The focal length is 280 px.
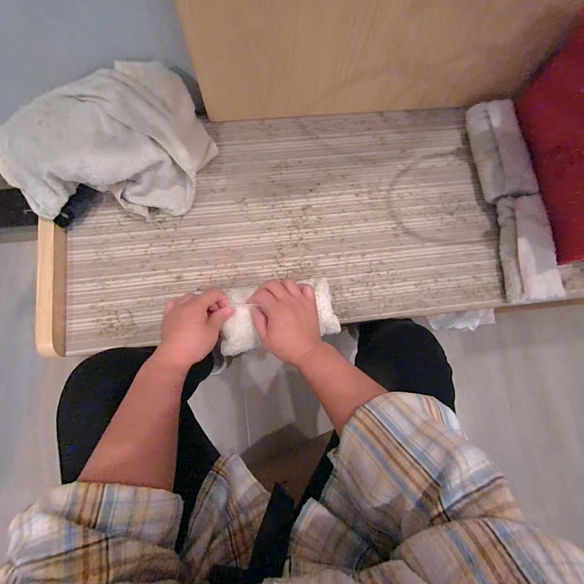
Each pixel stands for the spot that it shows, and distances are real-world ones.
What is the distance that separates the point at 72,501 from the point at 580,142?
0.704 metres

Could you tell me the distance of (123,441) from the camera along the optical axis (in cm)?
27.7

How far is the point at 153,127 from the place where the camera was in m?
0.389

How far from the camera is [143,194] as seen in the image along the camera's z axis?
0.445 m

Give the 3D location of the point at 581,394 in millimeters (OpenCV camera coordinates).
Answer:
(926, 328, 912)

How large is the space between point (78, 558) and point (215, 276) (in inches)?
13.40

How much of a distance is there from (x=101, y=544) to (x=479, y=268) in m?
0.594

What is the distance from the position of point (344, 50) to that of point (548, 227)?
426 mm

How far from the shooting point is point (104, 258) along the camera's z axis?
453 mm

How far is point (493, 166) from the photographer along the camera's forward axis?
0.488 metres

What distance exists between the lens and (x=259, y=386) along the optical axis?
33.42 inches

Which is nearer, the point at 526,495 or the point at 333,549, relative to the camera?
the point at 333,549

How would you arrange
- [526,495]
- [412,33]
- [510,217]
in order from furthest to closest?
[526,495] > [510,217] > [412,33]

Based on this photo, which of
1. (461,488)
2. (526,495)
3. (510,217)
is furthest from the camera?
(526,495)

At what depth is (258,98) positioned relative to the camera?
46.4 cm

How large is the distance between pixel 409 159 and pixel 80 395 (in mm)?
625

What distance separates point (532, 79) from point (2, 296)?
1.349 meters

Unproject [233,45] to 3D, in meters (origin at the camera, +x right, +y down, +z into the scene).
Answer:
(-0.078, -0.331, 0.382)

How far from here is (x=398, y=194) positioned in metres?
0.507

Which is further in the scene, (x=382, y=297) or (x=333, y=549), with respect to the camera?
(x=382, y=297)

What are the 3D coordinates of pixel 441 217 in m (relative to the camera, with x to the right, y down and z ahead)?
(0.268, -0.133, 0.508)

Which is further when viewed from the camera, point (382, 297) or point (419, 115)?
point (419, 115)

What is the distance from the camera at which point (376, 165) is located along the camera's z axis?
515mm
